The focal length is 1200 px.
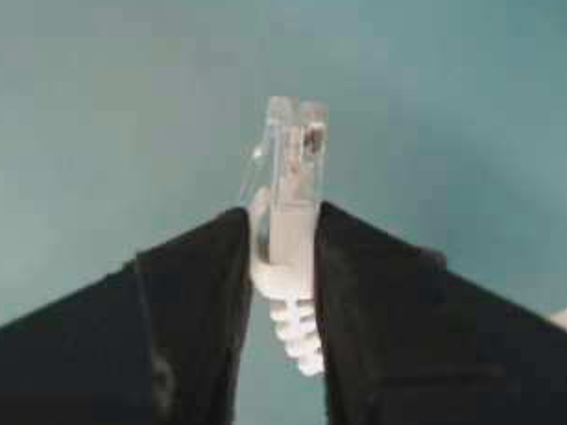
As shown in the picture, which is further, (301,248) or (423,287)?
(301,248)

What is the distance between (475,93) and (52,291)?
114mm

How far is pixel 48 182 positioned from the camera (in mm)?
274

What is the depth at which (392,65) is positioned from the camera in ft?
0.757

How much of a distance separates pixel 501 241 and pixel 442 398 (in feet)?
0.490

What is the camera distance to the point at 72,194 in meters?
0.272

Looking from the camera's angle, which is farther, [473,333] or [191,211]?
[191,211]

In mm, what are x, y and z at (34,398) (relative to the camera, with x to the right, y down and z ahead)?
(-17, 13, 84)

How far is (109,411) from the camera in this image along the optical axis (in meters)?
0.082

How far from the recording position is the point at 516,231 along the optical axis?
0.753 ft

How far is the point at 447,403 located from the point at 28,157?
20.4 centimetres

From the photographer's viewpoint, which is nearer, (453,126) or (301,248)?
(301,248)

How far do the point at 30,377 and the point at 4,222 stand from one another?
0.201 m

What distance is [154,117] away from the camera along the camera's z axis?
0.845 feet

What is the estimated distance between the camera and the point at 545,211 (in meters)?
0.226

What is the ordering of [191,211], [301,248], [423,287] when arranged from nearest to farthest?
[423,287], [301,248], [191,211]

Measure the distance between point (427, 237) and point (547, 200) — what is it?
2.6cm

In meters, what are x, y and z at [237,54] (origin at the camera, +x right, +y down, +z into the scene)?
(-0.009, -0.032, 0.245)

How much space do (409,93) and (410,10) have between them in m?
0.016

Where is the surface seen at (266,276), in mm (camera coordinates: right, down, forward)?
(-2, 8, 158)

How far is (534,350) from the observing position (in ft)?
0.309

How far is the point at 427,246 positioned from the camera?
0.238m

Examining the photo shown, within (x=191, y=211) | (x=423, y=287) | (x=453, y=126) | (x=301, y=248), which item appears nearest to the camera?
(x=423, y=287)
